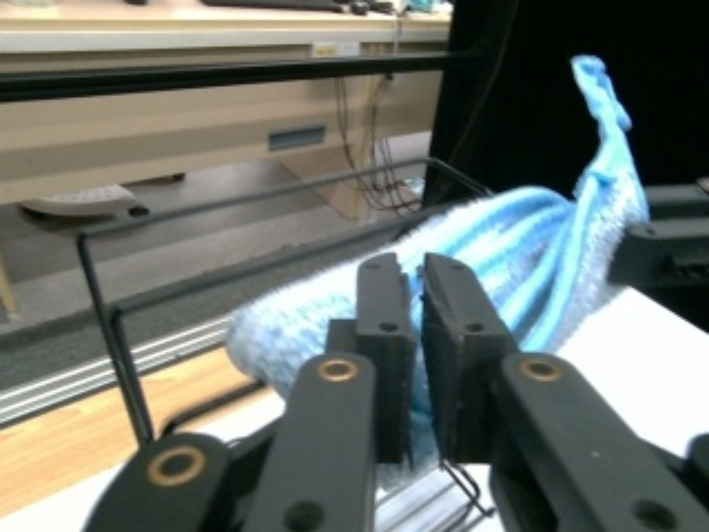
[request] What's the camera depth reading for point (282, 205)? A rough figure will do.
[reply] 6 ft
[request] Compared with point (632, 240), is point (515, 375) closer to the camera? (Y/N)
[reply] Y
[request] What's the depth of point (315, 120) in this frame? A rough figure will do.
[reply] 5 ft
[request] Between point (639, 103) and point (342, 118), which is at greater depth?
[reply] Point (342, 118)
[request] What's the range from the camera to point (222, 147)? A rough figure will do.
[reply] 5 ft
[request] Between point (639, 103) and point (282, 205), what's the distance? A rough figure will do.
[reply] 4 ft
